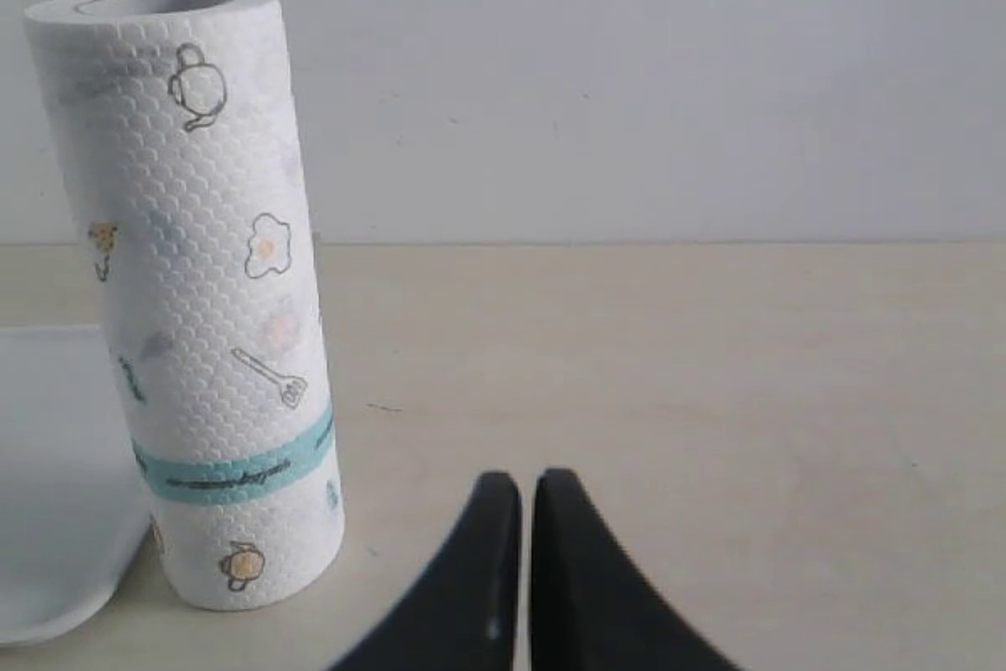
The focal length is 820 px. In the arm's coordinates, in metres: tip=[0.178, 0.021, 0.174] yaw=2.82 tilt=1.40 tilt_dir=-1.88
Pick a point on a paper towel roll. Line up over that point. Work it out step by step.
Paper towel roll: pixel (165, 83)
Where the gripper would land: below the picture
Offset right in the picture: about -0.114 m
Offset up in the picture: about 0.177 m
Picture right, in the arm's axes = (cos(yaw), sin(yaw)) = (cos(2.82), sin(2.82)) = (-0.949, 0.316)
Picture up, in the arm's axes = (-sin(yaw), cos(yaw)) = (-0.316, -0.949)
Move = offset right * picture right + offset up * picture up = -0.114 * (-0.949, 0.316) + 0.177 * (-0.316, -0.949) = (0.052, -0.204) m
Target = tip + move = (0.178, 0.021) + (0.052, -0.204) = (0.230, -0.183) m
Length of the move = sqrt(0.052^2 + (-0.204)^2) = 0.211 m
Lined up already (within 0.02 m)? 0.211 >= 0.02, so no
